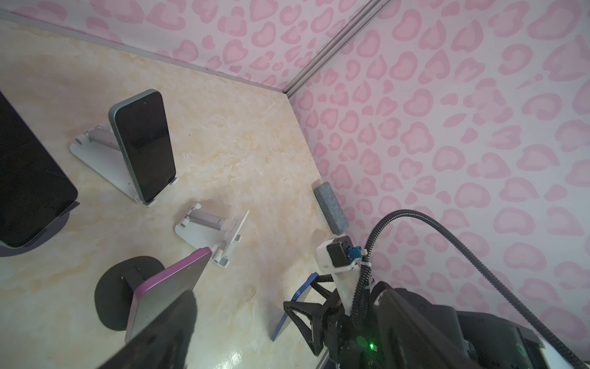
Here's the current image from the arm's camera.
Query: Find the depth of the spot at column 68, row 303. Tell me briefly.
Result: Approximately 24.0cm.
Query: How far into the scene is the spot at column 175, row 132, counting from the camera? Tell me briefly.
Result: Roughly 41.3cm.
Query: I'd like the distance from the camera to the spot at column 84, row 314. Tell me briefly.
Result: Maybe 24.5cm.
Query: Does the spot at column 52, row 251 lie beyond 40cm of the camera?
Result: No.
Query: How far does the spot at column 191, row 51 lie from the point of view of this shot? Answer in a sentence.
Result: It's about 50.3cm away.
Query: Of the two, the spot at column 438, row 154 and the spot at column 268, row 224, which is closest to the camera? Answer in a sentence.
Result: It looks like the spot at column 268, row 224 is nearer.
Query: How far is the spot at column 175, row 132 to the spot at column 68, row 303? Answer in a sentence.
Result: I'd say 28.8cm.
